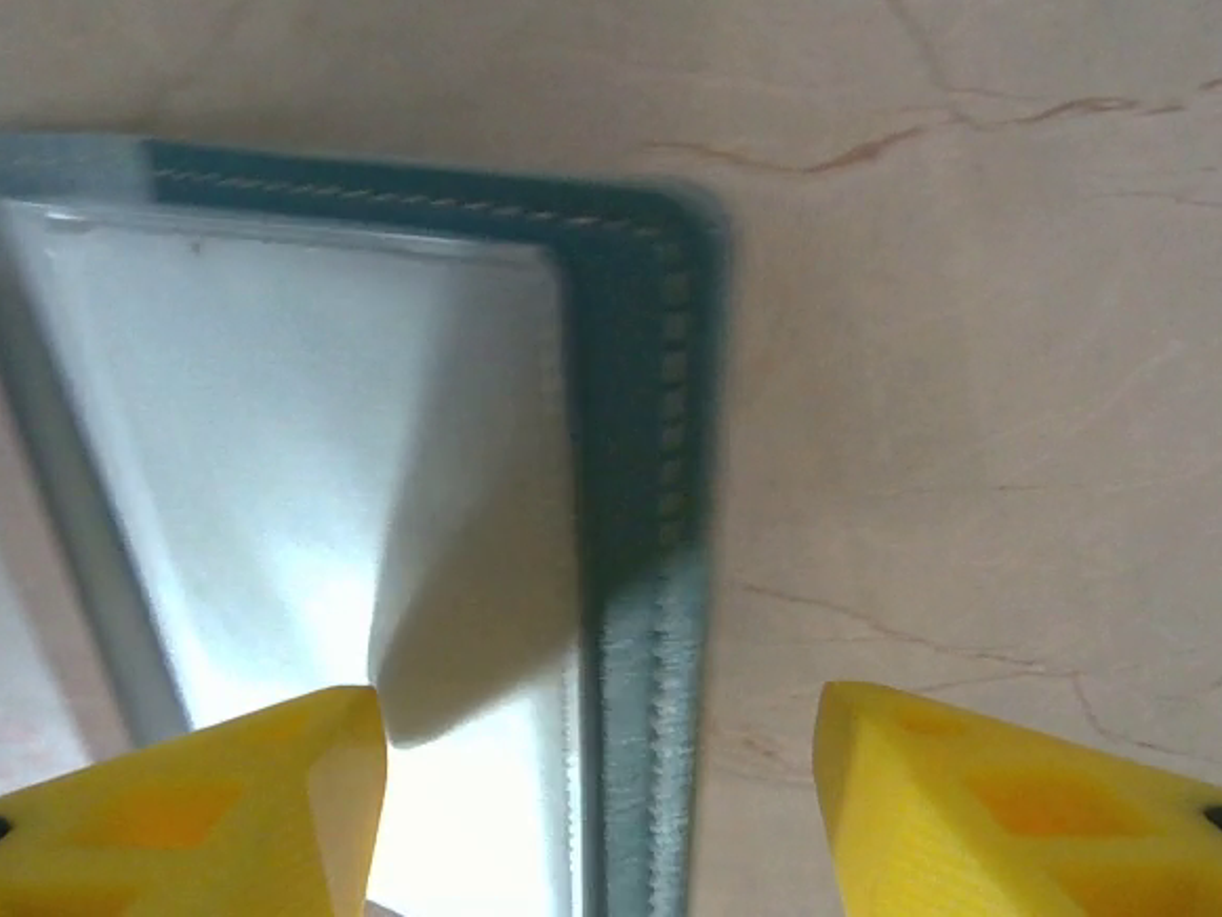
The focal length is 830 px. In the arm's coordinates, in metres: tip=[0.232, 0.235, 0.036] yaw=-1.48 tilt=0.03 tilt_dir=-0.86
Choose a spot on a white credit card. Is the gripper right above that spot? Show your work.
White credit card: at (17, 701)
Where the gripper would land: (592, 603)
Gap right in the image ≈ -0.080 m
Gap up in the image ≈ -0.012 m
Image right, in the arm's axes = (cos(yaw), sin(yaw)) = (cos(-1.48), sin(-1.48)) = (0.091, -0.996)
Image up, in the arm's axes = (-sin(yaw), cos(yaw)) = (0.996, 0.091)
Move = gap right × image right + gap up × image up = -0.080 × (0.091, -0.996) + (-0.012) × (0.996, 0.091) = (-0.019, 0.079) m
Goal = tip + move = (0.232, 0.235) + (-0.019, 0.079) = (0.213, 0.314) m
Length of the move = √((-0.019)² + 0.079²) = 0.081 m
Lined up (within 0.02 m)? 0.081 ≥ 0.02, so no
